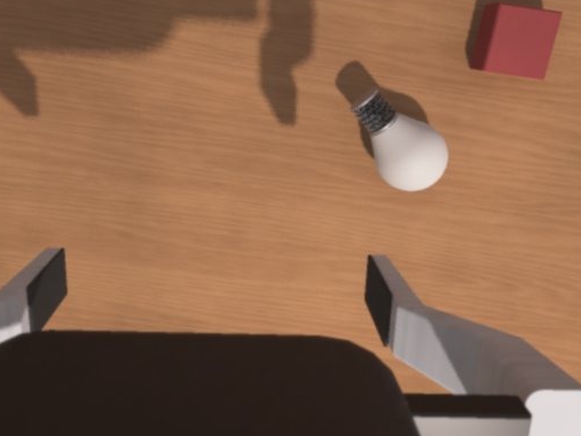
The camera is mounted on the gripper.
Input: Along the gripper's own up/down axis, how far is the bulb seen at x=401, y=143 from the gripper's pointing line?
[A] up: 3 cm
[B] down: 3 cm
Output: [A]
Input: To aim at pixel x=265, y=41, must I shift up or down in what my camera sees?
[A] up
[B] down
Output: [A]
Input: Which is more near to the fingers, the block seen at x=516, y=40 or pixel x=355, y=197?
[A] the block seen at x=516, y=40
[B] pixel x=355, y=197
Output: [B]
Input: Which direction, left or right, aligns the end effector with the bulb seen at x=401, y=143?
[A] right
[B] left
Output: [A]
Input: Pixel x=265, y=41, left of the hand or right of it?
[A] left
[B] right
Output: [B]
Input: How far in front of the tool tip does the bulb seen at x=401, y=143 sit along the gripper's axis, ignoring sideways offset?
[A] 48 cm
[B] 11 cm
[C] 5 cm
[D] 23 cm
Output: [C]
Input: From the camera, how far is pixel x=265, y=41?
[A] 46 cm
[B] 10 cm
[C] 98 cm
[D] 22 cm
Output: [D]
